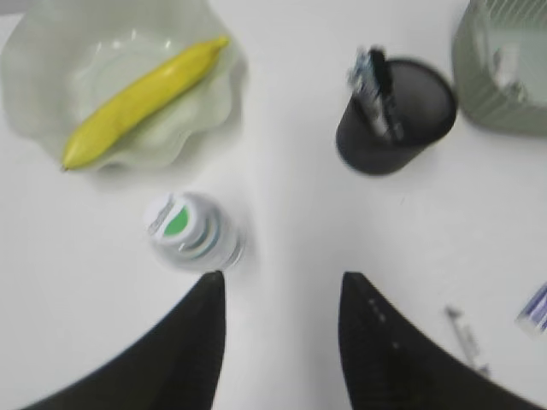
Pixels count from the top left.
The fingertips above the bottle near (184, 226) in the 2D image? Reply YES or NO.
NO

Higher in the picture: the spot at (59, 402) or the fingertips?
the fingertips

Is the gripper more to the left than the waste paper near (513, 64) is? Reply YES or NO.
YES

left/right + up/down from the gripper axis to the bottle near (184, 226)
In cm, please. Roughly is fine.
left 5; down 3

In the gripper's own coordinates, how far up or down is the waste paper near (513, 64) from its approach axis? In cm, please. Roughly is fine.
up 4

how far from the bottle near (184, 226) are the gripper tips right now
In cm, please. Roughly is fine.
13

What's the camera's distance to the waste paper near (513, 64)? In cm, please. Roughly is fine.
44

